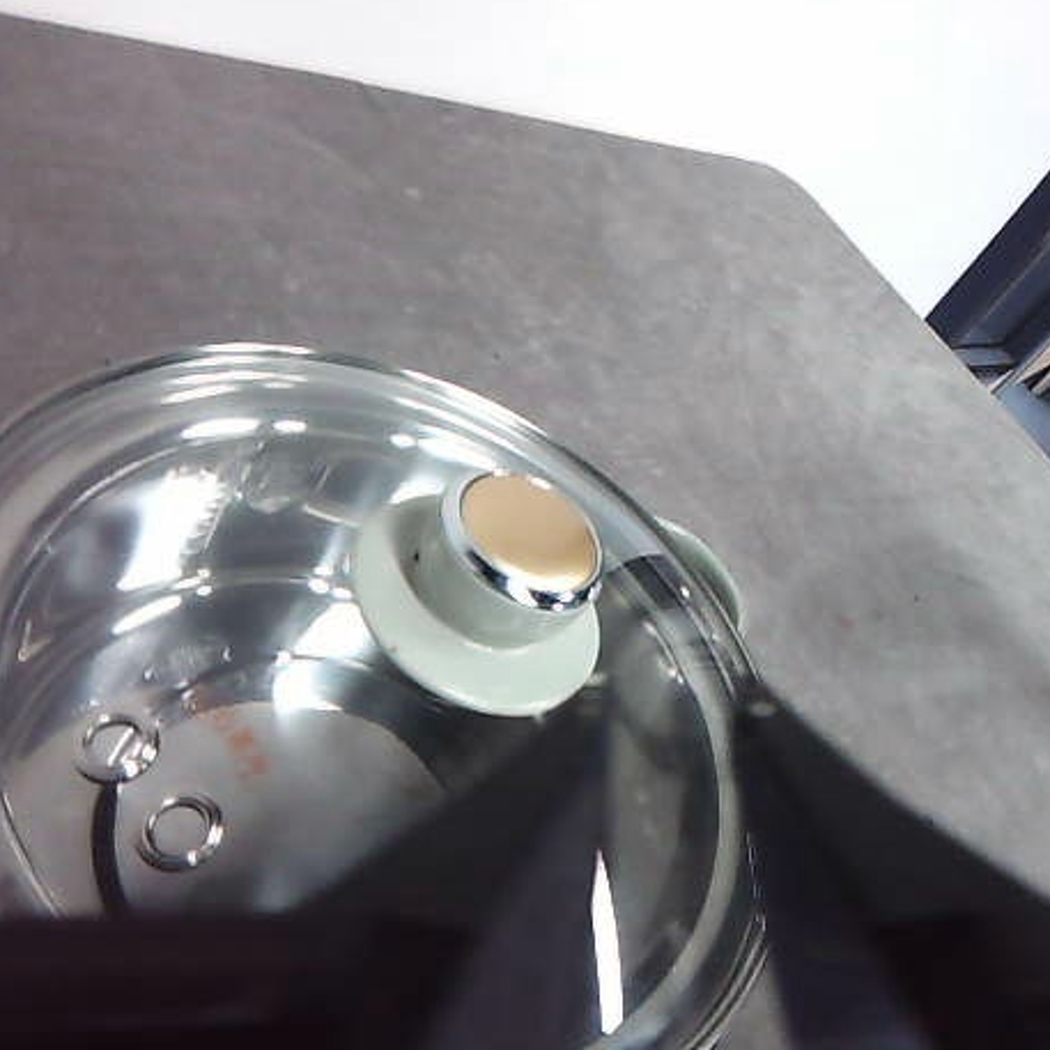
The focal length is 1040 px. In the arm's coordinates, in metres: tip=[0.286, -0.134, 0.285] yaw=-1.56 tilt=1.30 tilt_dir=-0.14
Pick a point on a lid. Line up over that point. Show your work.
Lid: pixel (269, 639)
Where the gripper would land: below the picture
Error right in the picture: about -0.048 m
Error up in the picture: about 0.137 m
Picture right, in the arm's axes = (cos(yaw), sin(yaw)) = (cos(-1.56), sin(-1.56)) = (0.011, -1.000)
Picture up, in the arm's axes = (-sin(yaw), cos(yaw)) = (1.000, 0.011)
Move = error right * picture right + error up * picture up = -0.048 * (0.011, -1.000) + 0.137 * (1.000, 0.011) = (0.136, 0.050) m
Target = tip + move = (0.286, -0.134) + (0.136, 0.050) = (0.422, -0.084) m
Distance to move = sqrt(0.136^2 + 0.050^2) = 0.145 m
Lined up to begin with (within 0.02 m)? 0.145 >= 0.02, so no
